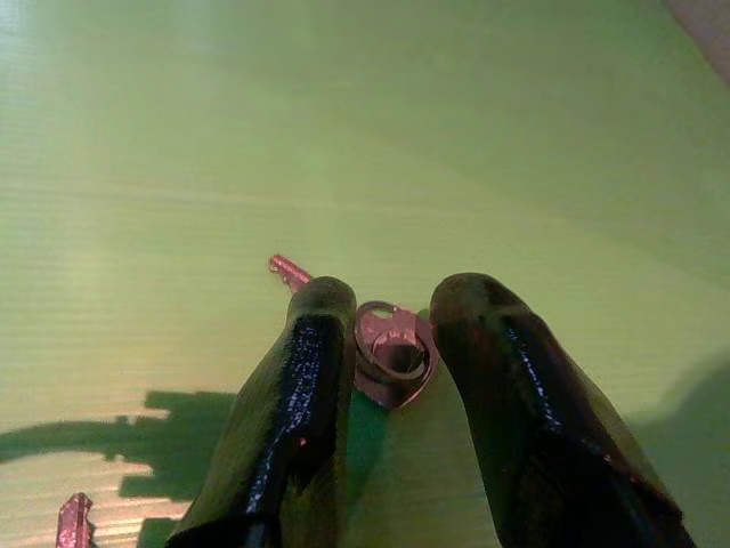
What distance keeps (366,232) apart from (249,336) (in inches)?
1.94

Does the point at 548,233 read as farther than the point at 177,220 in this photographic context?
Yes

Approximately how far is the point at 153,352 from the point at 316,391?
6.4 cm

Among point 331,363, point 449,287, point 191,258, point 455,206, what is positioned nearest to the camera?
point 331,363

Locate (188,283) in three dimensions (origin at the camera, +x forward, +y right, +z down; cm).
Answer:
(12.1, -4.6, 0.4)

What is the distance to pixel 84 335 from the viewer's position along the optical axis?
0.109 meters

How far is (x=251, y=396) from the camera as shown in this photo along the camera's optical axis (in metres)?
0.067

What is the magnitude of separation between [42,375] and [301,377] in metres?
0.073

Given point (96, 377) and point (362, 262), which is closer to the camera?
point (96, 377)

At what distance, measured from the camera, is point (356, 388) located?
0.118 metres

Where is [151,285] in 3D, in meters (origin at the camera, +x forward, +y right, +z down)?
(0.118, -0.055, 0.005)

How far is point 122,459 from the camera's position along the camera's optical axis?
98 mm

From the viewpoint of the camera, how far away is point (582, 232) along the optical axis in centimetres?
17.1

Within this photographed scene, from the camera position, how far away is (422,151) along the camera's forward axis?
17.3cm

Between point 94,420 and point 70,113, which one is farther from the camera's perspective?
point 70,113

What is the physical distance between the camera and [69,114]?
0.138 meters

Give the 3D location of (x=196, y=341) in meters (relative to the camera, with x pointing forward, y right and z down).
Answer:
(0.114, -0.042, 0.018)

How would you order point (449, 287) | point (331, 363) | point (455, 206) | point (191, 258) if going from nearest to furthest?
point (331, 363) < point (449, 287) < point (191, 258) < point (455, 206)

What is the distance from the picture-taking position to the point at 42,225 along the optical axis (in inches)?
4.69

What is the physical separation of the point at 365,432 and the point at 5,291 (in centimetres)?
9.1

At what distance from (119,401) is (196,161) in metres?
0.073

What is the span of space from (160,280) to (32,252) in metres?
0.031

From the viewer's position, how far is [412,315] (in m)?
0.125
